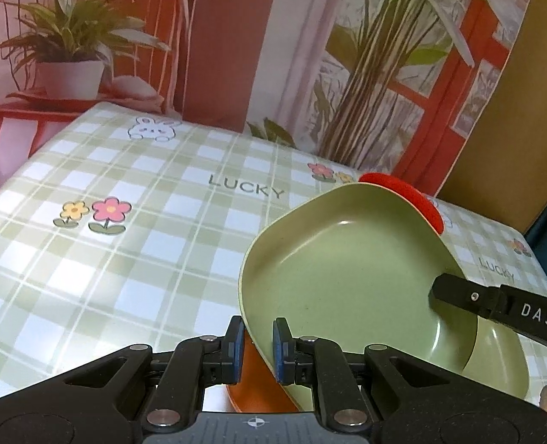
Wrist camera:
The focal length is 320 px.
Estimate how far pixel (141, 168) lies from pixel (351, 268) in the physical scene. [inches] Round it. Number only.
10
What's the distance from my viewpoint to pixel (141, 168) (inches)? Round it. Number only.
14
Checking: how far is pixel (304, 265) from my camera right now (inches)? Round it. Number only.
8
